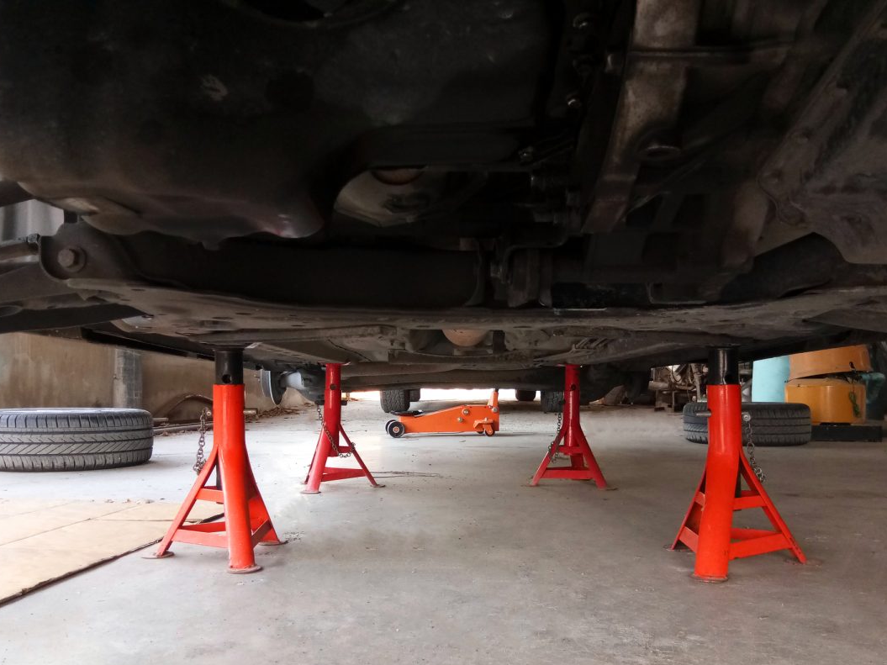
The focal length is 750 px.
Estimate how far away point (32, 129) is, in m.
0.67
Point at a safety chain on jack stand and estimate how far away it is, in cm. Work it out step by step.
Pixel: (752, 448)
Opposite edges: (745, 413), (761, 482)
Apparent size = √((761 − 745)² + (482 − 413)²) = 71 px
Actual size ≈ 13.1 cm
Distance from the camera = focal length × actual size / apparent size = 750 × 13.1 / 71 = 138.4 cm
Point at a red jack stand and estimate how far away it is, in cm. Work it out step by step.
Pixel: (729, 485)
Opposite edges: (723, 348), (726, 576)
Apparent size = √((726 − 723)² + (576 − 348)²) = 228 px
Actual size ≈ 39.5 cm
Distance from the camera = focal length × actual size / apparent size = 750 × 39.5 / 228 = 129.9 cm
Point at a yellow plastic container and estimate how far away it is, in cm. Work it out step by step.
Pixel: (830, 398)
Opposite edges: (785, 388), (865, 407)
Apparent size = √((865 − 785)² + (407 − 388)²) = 82 px
Actual size ≈ 35.0 cm
Distance from the camera = focal length × actual size / apparent size = 750 × 35.0 / 82 = 320.1 cm
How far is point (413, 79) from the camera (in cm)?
70.1
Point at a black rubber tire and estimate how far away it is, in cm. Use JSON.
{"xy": [60, 438], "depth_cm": 232.4}
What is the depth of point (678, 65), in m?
0.66
